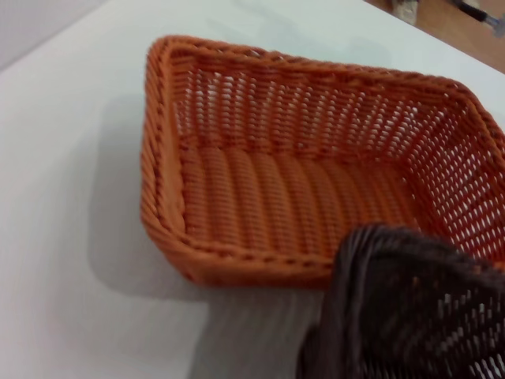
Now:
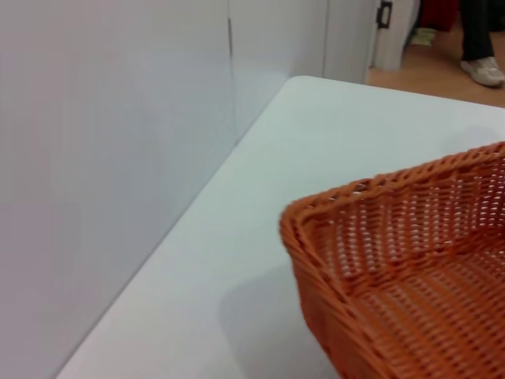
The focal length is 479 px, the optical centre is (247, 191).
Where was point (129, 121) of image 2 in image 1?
out of view
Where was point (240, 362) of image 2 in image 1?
[94, 195]
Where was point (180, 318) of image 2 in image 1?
[36, 142]
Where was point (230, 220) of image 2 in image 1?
[114, 61]
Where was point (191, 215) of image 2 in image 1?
[71, 45]
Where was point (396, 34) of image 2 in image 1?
out of view
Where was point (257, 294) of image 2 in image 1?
[127, 138]
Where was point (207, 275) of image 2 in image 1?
[77, 108]
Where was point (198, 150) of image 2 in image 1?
out of view
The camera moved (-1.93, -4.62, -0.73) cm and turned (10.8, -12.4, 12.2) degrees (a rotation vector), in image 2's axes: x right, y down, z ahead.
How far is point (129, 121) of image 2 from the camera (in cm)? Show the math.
In image 1: out of view, so can't triangulate
Depth by eye ≈ 39.5 cm
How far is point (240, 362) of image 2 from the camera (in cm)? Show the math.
In image 1: (94, 195)
Lens distortion: small
Without the rotation = (94, 195) rotated by (-10.8, 12.4, -12.2) degrees = (213, 305)
Parallax in y = 305 - 362 = -57 px
Pixels from centre = 305 - 191 = 114 px
Depth = (focal length × move down - pixels from centre × move ahead) / parallax = (479 × (-4.62) - 114 × (-0.73)) / (-57) = (-2212.98 - (-83.22)) / (-57) = -2129.76 / (-57) = 37.4 cm
